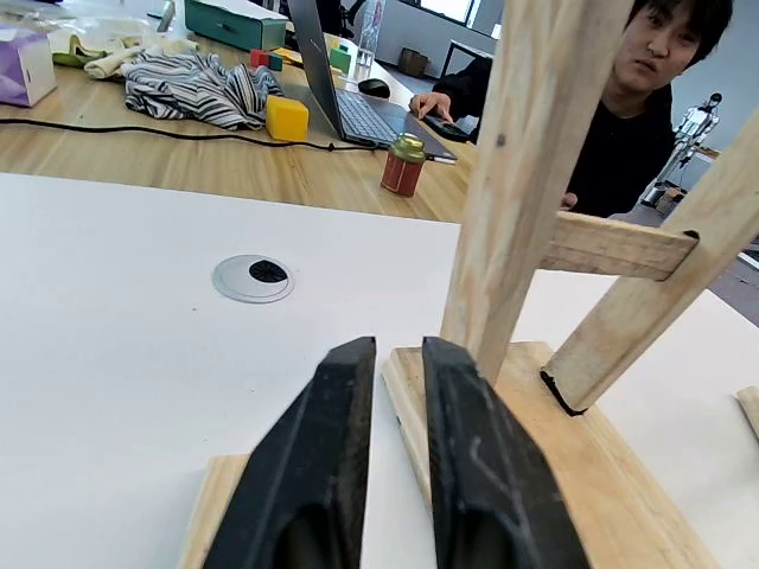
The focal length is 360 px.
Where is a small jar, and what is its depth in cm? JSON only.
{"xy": [407, 157], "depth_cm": 50.7}
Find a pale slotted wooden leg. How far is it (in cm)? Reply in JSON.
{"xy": [636, 311], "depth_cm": 20.7}
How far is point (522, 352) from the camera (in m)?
0.27
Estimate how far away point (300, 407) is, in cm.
6.8
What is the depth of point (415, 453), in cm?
20.6
